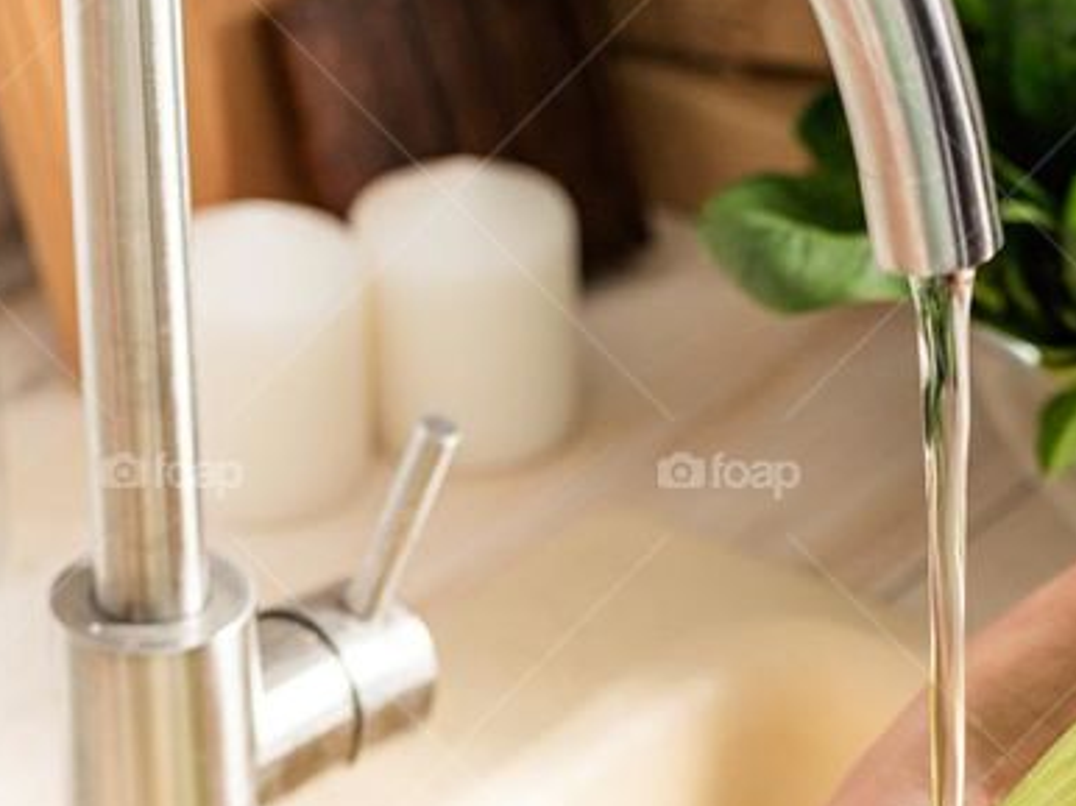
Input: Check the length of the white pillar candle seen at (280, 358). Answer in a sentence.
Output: I make the white pillar candle seen at (280, 358) about 0.09 m.
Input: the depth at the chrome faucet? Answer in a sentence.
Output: The camera is 1.26 m from the chrome faucet.
